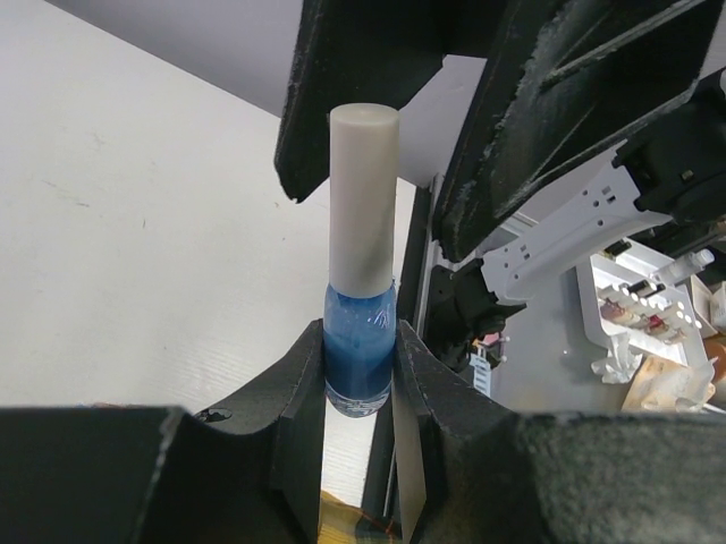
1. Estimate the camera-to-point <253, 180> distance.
63.7 centimeters
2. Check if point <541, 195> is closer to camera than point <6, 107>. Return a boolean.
false
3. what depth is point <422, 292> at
67.2 centimeters
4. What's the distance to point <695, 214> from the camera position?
36.0 centimeters
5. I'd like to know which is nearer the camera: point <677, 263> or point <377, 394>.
point <377, 394>
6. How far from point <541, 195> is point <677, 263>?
35.1 centimeters
